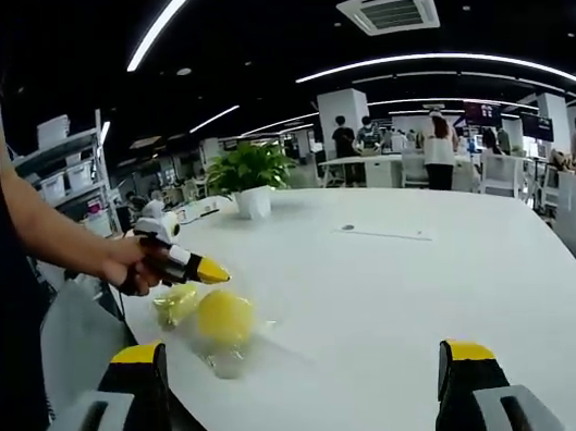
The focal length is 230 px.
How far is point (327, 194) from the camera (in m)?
1.152
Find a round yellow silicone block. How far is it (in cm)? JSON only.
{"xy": [225, 313], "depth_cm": 30.4}
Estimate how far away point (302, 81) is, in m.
3.680
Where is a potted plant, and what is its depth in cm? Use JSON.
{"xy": [252, 161], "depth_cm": 83.0}
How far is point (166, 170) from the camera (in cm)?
520.7
